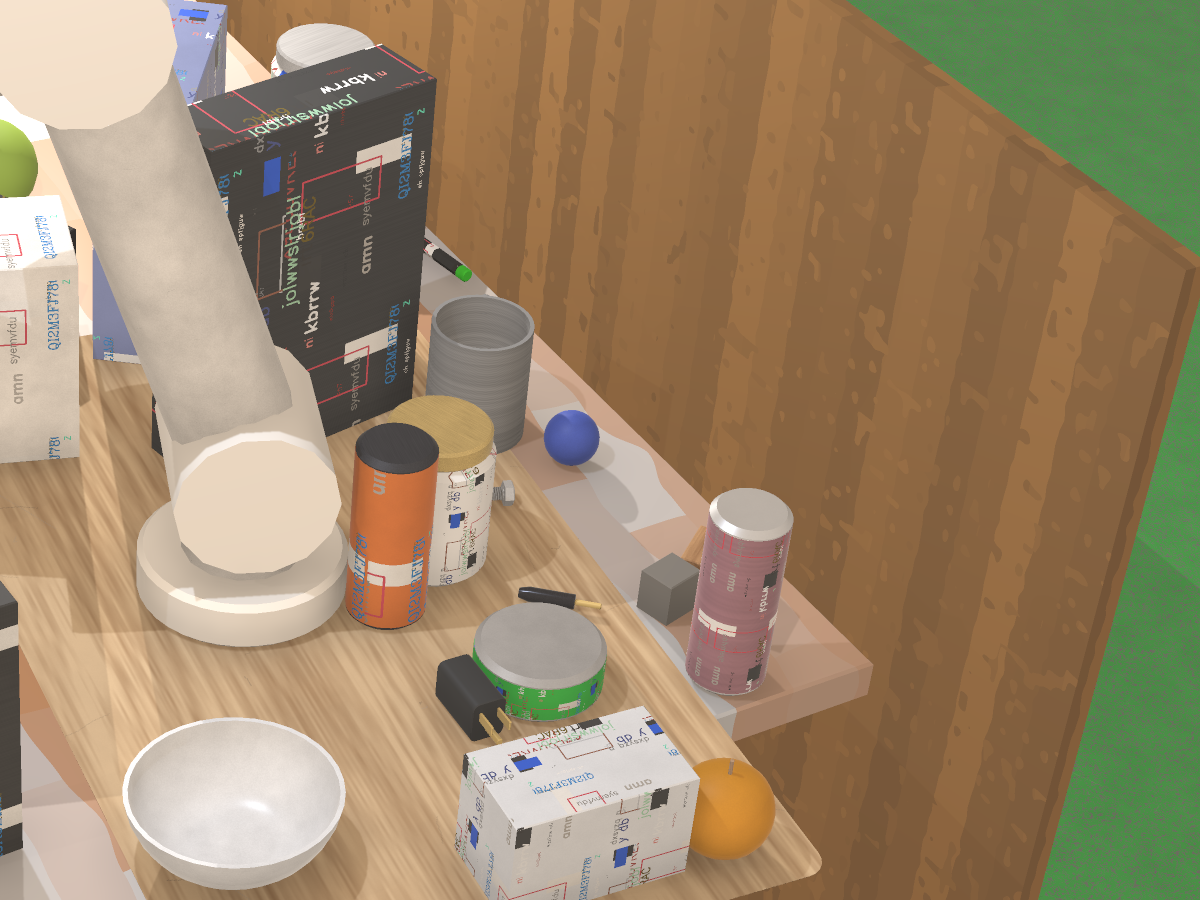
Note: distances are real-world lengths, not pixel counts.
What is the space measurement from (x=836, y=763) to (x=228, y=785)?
73.4 cm

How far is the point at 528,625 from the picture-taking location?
1.787 m

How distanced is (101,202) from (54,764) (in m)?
0.343

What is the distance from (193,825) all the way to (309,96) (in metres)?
0.498

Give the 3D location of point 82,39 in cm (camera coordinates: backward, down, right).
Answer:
(-152.8, -22.4, -28.3)

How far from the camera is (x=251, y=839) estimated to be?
1.647 m

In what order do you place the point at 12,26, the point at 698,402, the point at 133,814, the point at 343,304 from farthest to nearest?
the point at 698,402 > the point at 343,304 > the point at 133,814 > the point at 12,26

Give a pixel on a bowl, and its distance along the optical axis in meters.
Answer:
(233,801), 1.670 meters

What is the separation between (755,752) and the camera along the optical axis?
2.381 meters

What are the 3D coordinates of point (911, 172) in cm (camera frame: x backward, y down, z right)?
(-200.2, -19.9, 22.3)

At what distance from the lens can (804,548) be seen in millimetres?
2239

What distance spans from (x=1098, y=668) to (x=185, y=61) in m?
0.781

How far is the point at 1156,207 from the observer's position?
14.194 ft

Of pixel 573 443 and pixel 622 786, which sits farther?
pixel 573 443

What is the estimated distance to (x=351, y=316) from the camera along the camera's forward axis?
1945 millimetres

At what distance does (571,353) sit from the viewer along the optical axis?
248.6cm

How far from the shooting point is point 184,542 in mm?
1745

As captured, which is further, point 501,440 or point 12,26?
point 501,440
